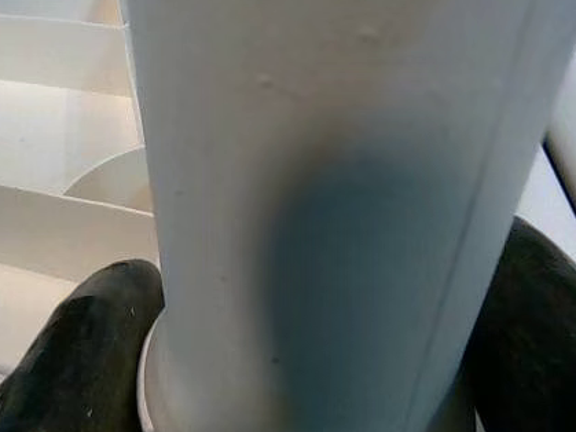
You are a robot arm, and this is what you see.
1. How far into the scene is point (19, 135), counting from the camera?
Approx. 211 millimeters.
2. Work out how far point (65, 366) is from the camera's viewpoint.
Approx. 62 millimeters.
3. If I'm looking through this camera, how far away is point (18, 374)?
Approx. 62 millimeters.
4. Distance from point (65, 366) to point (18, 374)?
Approx. 6 millimeters.
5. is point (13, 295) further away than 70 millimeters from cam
Yes.
